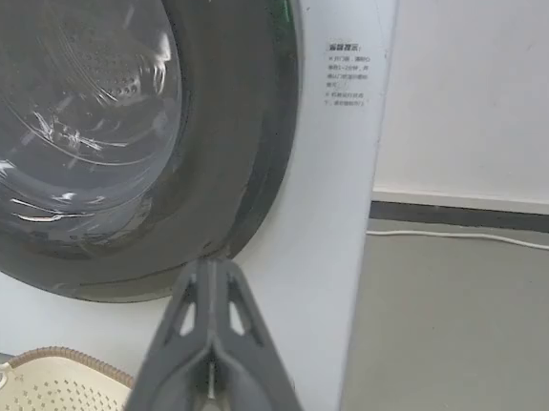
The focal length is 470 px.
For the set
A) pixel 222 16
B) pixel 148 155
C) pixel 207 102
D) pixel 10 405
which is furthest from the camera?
pixel 10 405

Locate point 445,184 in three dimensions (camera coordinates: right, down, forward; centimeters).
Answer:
(33.4, -4.0, 99.8)

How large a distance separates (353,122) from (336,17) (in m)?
0.078

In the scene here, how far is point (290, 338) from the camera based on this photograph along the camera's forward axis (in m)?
0.527

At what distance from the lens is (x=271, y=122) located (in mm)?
340

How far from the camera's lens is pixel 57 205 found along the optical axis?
489mm

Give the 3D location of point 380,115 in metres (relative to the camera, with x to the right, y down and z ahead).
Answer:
(0.079, -0.068, 0.381)

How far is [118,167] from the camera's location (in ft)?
1.591

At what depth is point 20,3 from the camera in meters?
0.416

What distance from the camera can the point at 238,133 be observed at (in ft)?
1.162

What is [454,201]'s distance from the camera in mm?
1005

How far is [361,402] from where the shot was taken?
0.669 metres

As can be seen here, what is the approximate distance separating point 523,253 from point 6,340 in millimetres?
941

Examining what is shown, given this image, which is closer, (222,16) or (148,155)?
(222,16)

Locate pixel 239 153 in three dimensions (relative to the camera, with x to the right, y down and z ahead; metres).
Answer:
(-0.028, -0.040, 0.360)

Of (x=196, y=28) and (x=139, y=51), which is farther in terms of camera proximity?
(x=139, y=51)

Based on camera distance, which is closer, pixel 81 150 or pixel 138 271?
pixel 138 271

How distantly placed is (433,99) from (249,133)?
65.7 cm

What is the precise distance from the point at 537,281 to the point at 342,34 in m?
0.730

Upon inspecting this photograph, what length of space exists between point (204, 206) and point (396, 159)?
2.211 feet

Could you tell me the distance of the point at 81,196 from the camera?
499 mm

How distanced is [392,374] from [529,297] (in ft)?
1.024

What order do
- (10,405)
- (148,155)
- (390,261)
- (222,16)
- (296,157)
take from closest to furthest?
(222,16) < (296,157) < (148,155) < (10,405) < (390,261)
